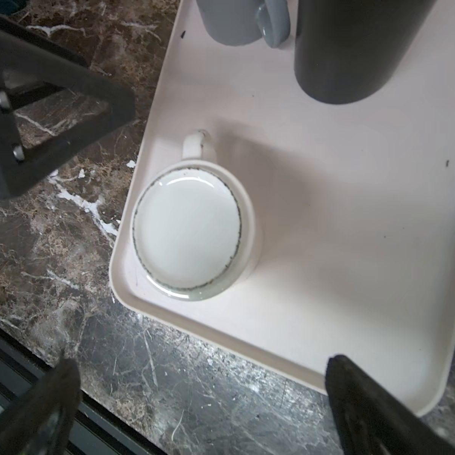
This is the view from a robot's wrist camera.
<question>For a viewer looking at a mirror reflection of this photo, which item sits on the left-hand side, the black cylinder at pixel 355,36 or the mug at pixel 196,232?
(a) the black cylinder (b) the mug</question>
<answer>a</answer>
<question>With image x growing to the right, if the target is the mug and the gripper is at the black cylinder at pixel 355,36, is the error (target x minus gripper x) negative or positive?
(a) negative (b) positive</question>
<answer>a</answer>
